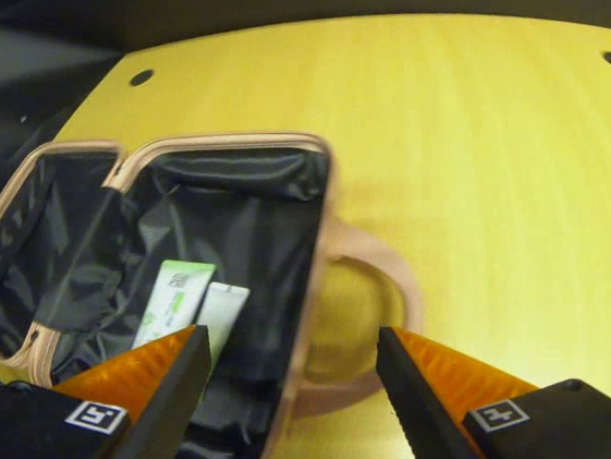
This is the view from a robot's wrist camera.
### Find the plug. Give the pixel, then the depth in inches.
I'd need a view that shows the plug, and this one doesn't.

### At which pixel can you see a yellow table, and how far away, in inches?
<523, 195>, 12 inches

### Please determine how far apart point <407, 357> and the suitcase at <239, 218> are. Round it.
9 inches.

